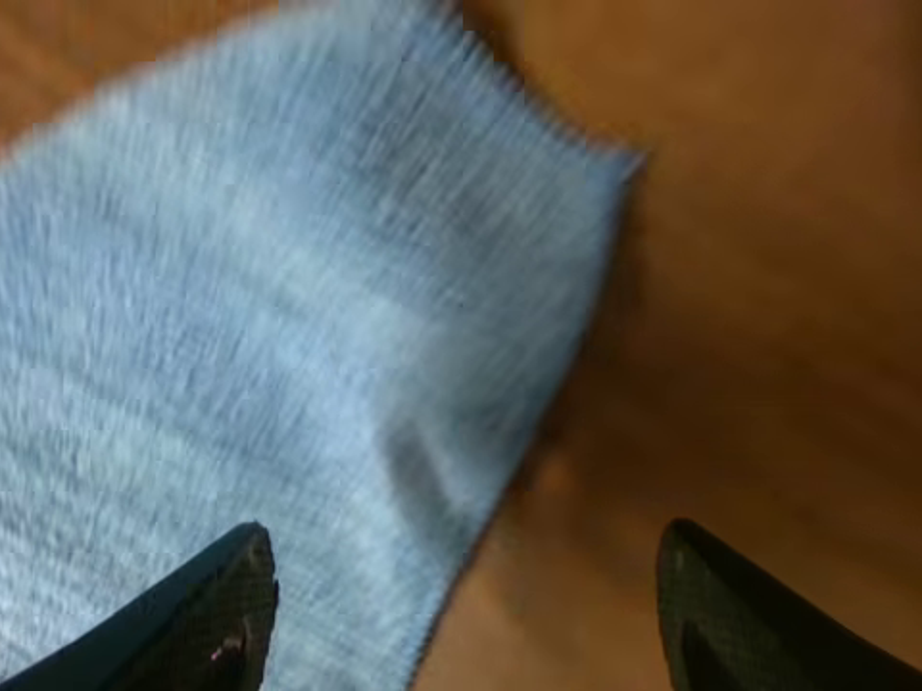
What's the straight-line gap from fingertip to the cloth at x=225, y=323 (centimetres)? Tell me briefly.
The cloth at x=225, y=323 sits 7.5 centimetres from the gripper's fingertips.

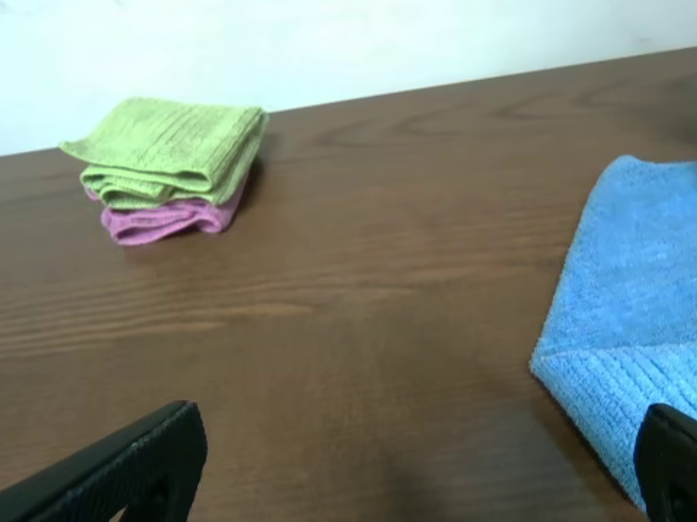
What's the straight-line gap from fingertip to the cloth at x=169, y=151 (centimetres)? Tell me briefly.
The cloth at x=169, y=151 sits 38.2 centimetres from the gripper's fingertips.

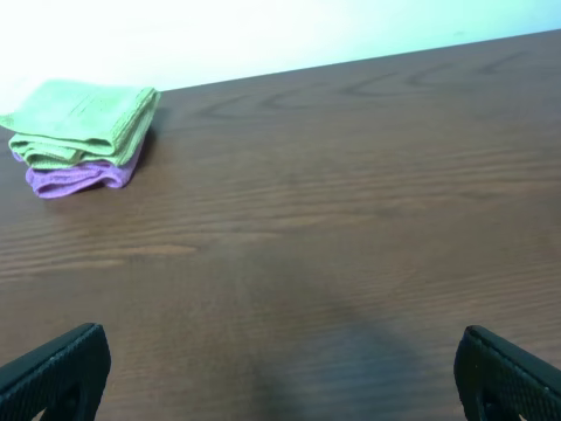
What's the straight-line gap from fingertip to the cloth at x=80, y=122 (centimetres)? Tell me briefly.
The cloth at x=80, y=122 sits 38.3 centimetres from the gripper's fingertips.

